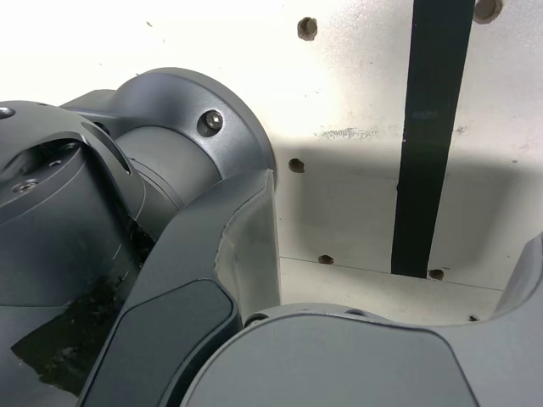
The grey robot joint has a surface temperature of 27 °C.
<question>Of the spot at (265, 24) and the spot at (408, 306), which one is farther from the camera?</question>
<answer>spot at (408, 306)</answer>
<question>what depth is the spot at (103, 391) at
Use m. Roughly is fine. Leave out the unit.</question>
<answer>0.06</answer>
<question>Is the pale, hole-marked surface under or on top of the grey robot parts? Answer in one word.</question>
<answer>Under</answer>
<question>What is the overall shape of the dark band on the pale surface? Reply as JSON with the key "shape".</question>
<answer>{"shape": "long rectangle"}</answer>
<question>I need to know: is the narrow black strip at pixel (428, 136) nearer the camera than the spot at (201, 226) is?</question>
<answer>no</answer>
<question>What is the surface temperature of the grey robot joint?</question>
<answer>27 °C</answer>
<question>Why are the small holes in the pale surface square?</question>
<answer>The small holes in the pale surface are roughly round, not square.</answer>
